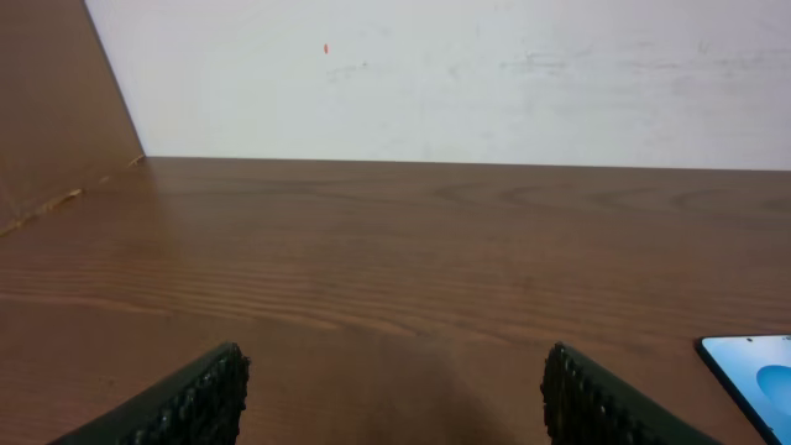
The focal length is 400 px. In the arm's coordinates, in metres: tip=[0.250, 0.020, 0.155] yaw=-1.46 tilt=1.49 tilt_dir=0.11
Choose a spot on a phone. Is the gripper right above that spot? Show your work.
Phone: pixel (748, 359)
Where the gripper would land: below the image
Error right in the image ≈ 0.243 m
Error up in the image ≈ 0.127 m
Image right, in the arm's axes = (cos(yaw), sin(yaw)) = (cos(-1.46), sin(-1.46)) = (0.111, -0.994)
Image up, in the arm's axes = (-sin(yaw), cos(yaw)) = (0.994, 0.111)
Move = error right * image right + error up * image up = 0.243 * (0.111, -0.994) + 0.127 * (0.994, 0.111) = (0.153, -0.227) m
Target = tip + move = (0.250, 0.020) + (0.153, -0.227) = (0.403, -0.207) m
Distance to move = sqrt(0.153^2 + (-0.227)^2) = 0.274 m
Lined up (within 0.02 m)? 0.274 >= 0.02, so no
